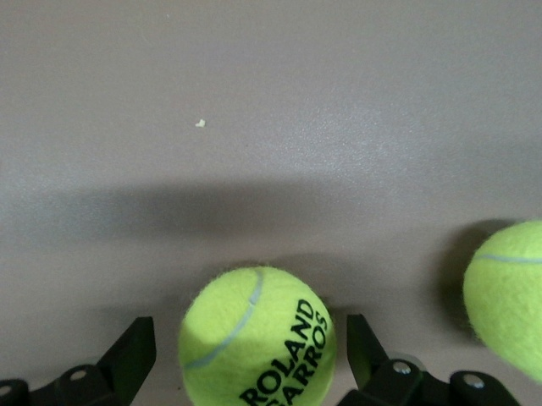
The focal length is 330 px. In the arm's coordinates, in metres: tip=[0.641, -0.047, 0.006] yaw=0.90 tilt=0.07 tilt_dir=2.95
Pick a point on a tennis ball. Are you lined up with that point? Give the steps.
Tennis ball: pixel (257, 338)
Going straight down, the gripper lands at: (251, 323)
Offset right in the picture ≈ 0.007 m
Offset up in the picture ≈ 0.014 m (as if seen from straight overhead; perspective puts the point's pixel below the landing spot)
Picture right, in the arm's axes = (cos(yaw), sin(yaw)) = (cos(0.90), sin(0.90)) = (0.622, 0.783)
Picture up, in the arm's axes = (-sin(yaw), cos(yaw)) = (-0.783, 0.622)
Move = offset right · picture right + offset up · picture up = 0.007 · (0.622, 0.783) + 0.014 · (-0.783, 0.622) = (-0.007, 0.014) m
Goal = tip + move = (0.641, -0.047) + (-0.007, 0.014) = (0.634, -0.033) m
Length of the move = √((-0.007)² + 0.014²) = 0.016 m
Lined up (within 0.02 m)? 0.016 < 0.02, so yes
